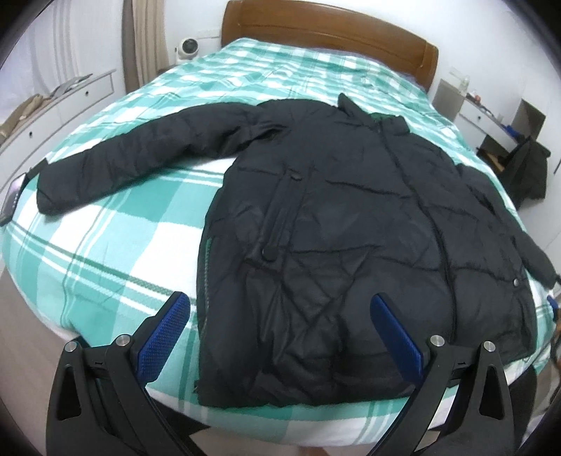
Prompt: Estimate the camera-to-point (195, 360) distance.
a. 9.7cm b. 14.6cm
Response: b.

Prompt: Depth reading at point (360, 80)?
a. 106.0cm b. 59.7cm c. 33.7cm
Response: a.

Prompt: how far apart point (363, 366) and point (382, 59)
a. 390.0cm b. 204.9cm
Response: b.

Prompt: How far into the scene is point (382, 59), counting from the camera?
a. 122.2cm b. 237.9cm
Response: a.

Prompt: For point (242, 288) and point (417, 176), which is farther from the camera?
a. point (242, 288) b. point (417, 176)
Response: b.

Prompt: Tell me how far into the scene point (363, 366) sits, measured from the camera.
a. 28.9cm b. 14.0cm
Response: b.

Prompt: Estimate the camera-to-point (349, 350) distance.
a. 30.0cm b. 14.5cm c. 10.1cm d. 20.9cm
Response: b.

